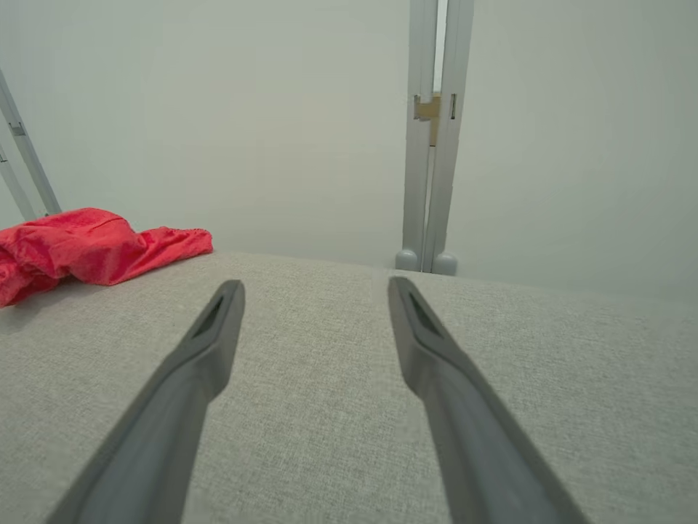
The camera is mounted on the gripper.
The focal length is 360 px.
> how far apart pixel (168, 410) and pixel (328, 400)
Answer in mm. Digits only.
178
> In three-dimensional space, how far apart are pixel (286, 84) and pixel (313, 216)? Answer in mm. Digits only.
240
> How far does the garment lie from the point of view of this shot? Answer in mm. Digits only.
326
